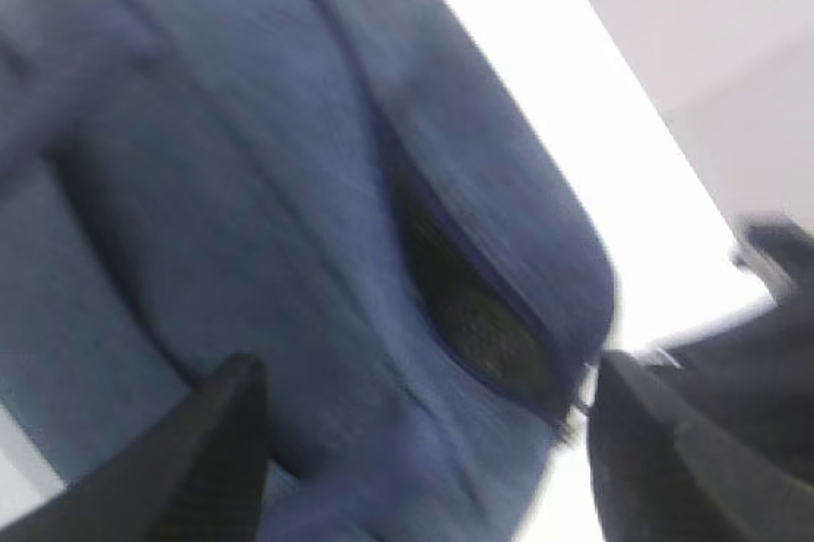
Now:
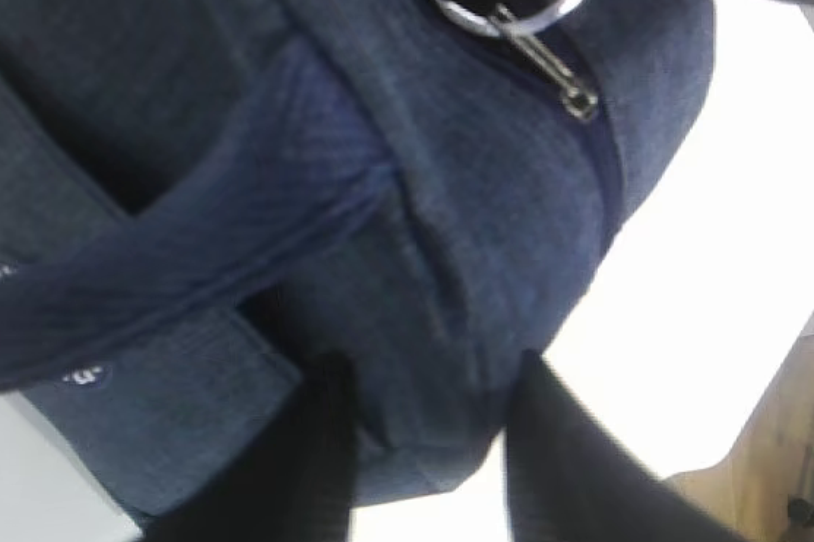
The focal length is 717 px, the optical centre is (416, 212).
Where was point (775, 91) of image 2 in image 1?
[679, 263]
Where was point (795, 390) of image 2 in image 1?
hidden
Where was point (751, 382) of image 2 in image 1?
hidden
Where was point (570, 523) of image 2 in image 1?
on the gripper
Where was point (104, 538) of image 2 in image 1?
out of view
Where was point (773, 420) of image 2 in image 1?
out of view
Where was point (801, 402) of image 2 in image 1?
hidden
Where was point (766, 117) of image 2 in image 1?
[672, 287]
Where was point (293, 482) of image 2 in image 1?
on the gripper
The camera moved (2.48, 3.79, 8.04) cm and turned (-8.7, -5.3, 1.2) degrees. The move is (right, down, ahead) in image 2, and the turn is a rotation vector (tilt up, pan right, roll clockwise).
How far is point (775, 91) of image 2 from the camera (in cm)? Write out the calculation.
Match in image 1: (679, 263)
Lens distortion: small
Corrected for the turn = (679, 263) rotated by (8.7, 5.3, -1.2) degrees = (758, 147)
Parallax in y = 147 - 91 = 56 px
Pixels from centre = 147 - 212 = -65 px
Depth = (focal length × move down - pixels from centre × move ahead) / parallax = (717 × 3.79 - (-65) × 8.04) / 56 = (2717.43 - (-522.6)) / 56 = 3240.03 / 56 = 57.9 cm
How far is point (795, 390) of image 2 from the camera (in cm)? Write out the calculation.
Match in image 1: hidden, so can't triangulate
Depth by eye ≈ 198.3 cm
